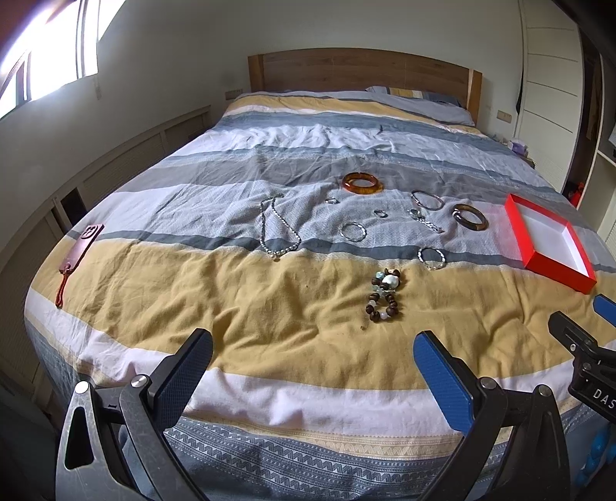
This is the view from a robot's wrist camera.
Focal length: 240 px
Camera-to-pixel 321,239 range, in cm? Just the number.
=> 32.9
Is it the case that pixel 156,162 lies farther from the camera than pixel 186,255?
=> yes
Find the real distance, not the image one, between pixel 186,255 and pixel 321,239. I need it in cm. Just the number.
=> 19.9
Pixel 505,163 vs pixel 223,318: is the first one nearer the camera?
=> no
